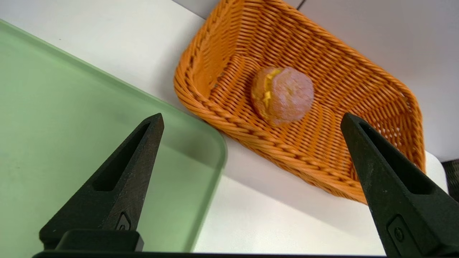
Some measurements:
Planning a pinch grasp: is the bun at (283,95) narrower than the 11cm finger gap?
Yes.
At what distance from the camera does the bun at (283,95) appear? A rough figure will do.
0.26m.
